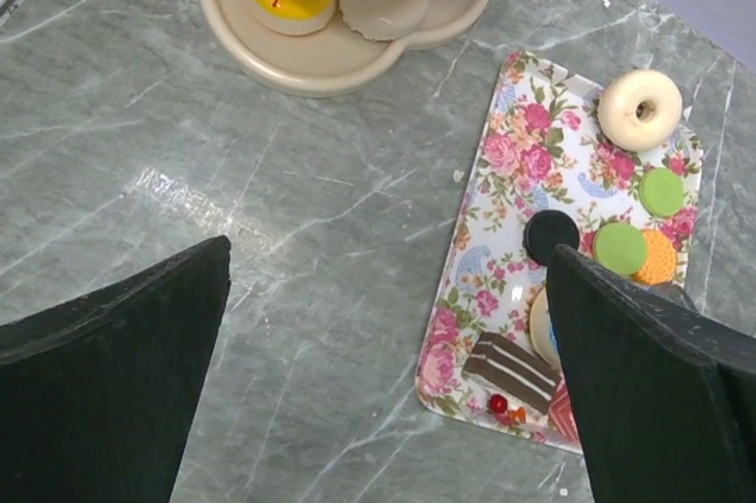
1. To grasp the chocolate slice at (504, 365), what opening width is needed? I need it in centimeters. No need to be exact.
3 centimeters.
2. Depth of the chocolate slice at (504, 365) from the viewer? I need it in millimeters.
384 millimeters.
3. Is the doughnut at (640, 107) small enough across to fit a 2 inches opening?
No.
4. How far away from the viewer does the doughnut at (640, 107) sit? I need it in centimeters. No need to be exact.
48 centimeters.
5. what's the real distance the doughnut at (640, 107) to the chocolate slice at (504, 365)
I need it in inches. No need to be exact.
10 inches.
